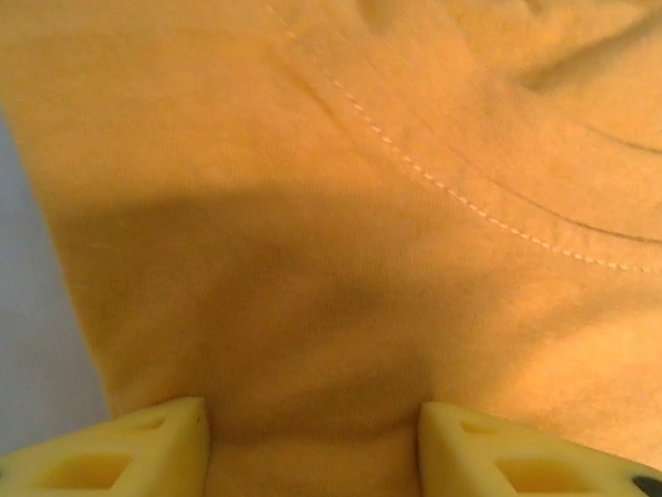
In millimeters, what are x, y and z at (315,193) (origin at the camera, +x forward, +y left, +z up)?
(97, 3, 11)

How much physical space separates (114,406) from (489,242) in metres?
0.081

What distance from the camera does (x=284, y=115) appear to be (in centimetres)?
9.6

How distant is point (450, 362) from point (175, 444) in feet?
0.178

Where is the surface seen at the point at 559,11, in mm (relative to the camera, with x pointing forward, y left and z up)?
(114, -52, 54)

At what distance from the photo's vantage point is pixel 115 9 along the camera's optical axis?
3.53 inches

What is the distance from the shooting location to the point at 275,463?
9.7 centimetres

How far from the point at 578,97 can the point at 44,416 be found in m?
0.133

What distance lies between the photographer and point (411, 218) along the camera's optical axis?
0.100 meters

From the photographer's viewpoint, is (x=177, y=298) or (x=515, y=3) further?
(x=515, y=3)

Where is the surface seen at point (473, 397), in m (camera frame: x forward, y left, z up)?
(0.102, -0.029, -0.030)

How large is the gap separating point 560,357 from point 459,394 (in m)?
0.025

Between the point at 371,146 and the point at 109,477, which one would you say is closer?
the point at 109,477

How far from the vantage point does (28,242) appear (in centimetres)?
9.5

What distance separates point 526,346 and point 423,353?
2.3 centimetres

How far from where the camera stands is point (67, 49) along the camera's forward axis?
3.43 inches

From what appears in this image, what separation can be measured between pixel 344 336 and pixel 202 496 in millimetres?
41

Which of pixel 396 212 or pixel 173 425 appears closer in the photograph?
pixel 173 425

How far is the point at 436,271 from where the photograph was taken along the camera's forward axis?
3.98 inches

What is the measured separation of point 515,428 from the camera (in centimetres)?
8.1

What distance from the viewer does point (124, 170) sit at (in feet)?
0.287
